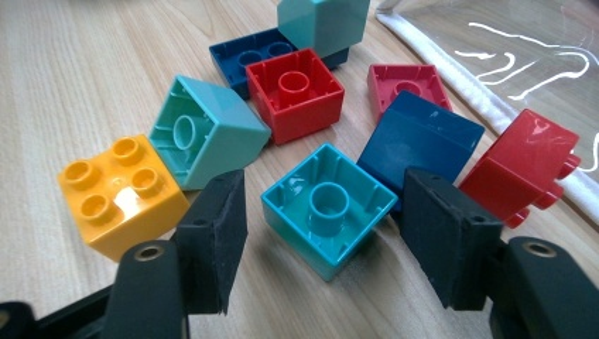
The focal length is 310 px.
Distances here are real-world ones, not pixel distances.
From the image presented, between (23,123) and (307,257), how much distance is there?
0.478 feet

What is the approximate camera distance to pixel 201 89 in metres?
0.116

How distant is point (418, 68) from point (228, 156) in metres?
0.099

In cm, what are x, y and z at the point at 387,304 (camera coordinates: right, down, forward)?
(3.0, 4.5, 10.2)

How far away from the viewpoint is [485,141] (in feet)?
0.459

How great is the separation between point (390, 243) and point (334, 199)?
3.0cm

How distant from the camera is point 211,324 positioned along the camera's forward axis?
0.098 meters

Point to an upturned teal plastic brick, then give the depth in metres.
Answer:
(328,206), 0.108 metres

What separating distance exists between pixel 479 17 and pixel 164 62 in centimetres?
19.5

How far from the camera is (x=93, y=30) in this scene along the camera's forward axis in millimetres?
182

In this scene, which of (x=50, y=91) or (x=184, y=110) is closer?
(x=184, y=110)

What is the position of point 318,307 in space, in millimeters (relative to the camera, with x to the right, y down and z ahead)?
(6, 45, 101)

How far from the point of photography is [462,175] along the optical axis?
0.425 feet

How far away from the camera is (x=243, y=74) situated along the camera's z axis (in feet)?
0.483

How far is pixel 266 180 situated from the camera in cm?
12.8

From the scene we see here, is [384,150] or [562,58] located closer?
[384,150]

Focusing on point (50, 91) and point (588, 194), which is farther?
point (50, 91)

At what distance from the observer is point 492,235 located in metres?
0.063

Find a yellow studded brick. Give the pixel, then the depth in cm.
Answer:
[116,194], 10.1 cm
